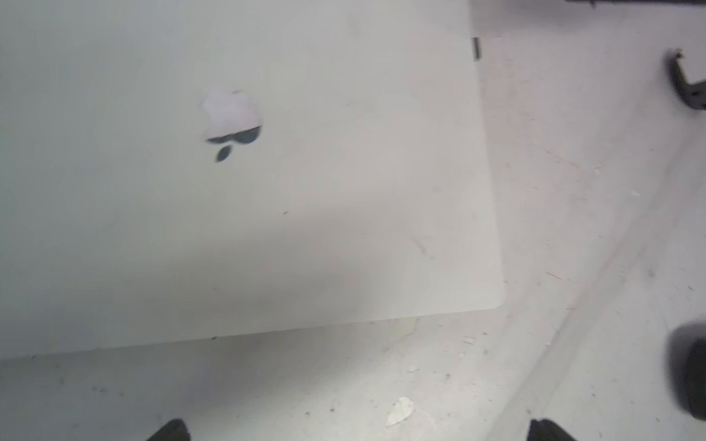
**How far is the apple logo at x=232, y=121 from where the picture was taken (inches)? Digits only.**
7.4

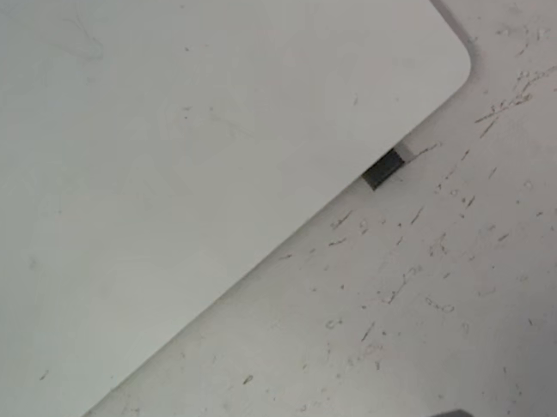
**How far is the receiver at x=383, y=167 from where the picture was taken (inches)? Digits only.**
8.0

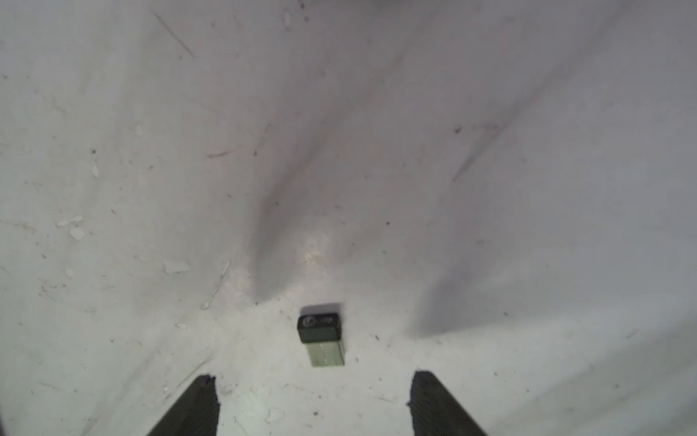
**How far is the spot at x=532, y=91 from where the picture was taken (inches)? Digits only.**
3.3

